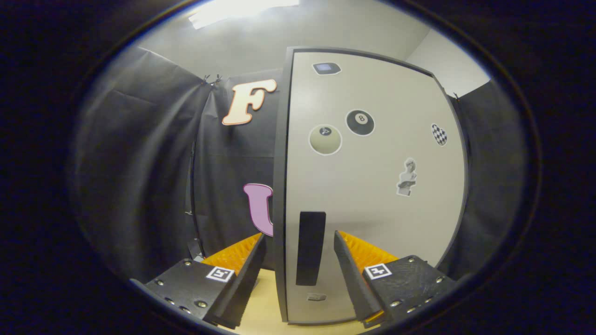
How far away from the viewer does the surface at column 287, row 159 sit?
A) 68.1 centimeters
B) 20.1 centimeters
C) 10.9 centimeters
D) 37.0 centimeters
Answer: B
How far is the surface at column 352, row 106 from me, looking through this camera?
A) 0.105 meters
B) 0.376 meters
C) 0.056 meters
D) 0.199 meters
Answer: D
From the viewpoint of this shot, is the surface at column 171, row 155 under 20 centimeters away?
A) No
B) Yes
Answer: A
